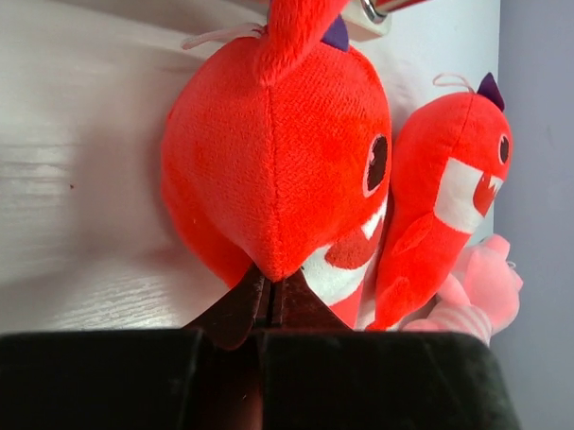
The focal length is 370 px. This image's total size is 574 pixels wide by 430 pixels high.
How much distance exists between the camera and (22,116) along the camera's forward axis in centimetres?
13.4

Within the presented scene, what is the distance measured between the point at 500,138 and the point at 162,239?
10.12 inches

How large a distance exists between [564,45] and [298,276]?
73.4 cm

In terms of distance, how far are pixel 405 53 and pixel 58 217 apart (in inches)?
13.30

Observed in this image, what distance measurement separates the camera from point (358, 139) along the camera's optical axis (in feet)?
0.410

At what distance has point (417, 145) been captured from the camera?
29.1cm

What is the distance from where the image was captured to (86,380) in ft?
0.101

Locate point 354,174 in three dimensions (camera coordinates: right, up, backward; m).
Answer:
(0.023, 0.014, -0.127)

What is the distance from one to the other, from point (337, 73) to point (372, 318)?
25.7 cm

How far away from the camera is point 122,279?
0.163 meters

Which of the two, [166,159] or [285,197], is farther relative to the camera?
[166,159]

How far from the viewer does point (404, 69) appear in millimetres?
360

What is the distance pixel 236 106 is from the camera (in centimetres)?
11.4

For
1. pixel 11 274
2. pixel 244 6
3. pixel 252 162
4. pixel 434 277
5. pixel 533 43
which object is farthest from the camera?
pixel 533 43

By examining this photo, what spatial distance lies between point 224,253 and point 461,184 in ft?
0.690

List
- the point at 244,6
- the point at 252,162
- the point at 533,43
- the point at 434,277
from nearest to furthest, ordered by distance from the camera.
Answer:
the point at 252,162, the point at 244,6, the point at 434,277, the point at 533,43

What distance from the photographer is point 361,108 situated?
0.413 feet

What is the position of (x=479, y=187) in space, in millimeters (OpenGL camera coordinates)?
(147, 21, -279)

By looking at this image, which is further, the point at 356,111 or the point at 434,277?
the point at 434,277

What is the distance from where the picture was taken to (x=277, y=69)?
106mm

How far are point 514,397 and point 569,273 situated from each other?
10.59 inches

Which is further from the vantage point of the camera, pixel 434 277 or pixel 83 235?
pixel 434 277

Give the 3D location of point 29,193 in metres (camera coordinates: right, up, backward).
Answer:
(-0.095, 0.008, -0.136)
